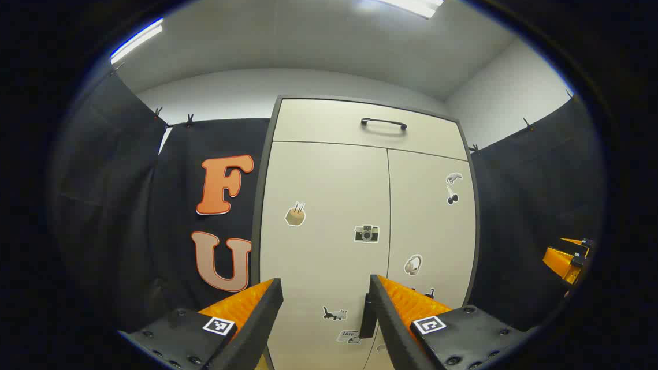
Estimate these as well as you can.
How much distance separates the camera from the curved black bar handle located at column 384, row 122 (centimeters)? Approximately 41.8 centimeters.
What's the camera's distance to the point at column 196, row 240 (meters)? I'd estimate 0.667 meters.
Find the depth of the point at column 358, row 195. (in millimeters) The depth is 356 millimeters.
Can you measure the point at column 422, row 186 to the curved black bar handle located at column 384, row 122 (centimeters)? Around 19.6 centimeters.
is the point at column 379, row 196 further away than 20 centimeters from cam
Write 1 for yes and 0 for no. 1
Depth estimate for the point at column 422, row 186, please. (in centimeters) I'd estimate 36.7 centimeters.
